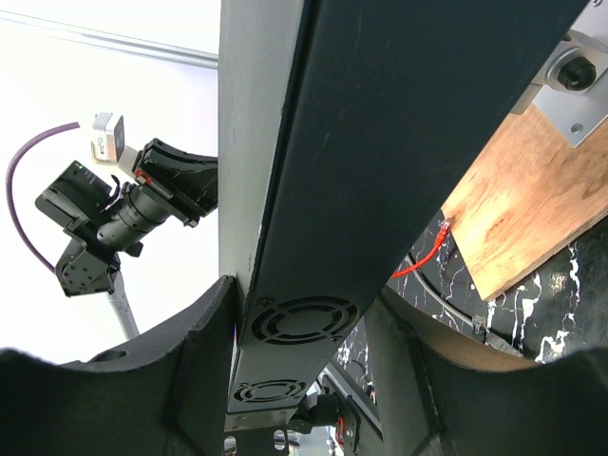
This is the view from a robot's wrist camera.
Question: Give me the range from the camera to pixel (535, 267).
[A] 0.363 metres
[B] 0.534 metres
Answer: A

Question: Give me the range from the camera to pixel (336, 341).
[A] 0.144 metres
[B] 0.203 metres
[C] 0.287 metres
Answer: A

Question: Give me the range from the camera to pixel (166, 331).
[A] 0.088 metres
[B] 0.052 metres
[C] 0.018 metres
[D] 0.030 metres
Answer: A

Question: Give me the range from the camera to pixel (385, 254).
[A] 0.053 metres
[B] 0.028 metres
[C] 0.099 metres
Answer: C

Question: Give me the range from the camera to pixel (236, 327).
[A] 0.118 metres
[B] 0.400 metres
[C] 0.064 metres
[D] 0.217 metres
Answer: A

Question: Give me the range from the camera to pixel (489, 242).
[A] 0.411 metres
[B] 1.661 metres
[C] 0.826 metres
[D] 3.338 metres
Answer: A

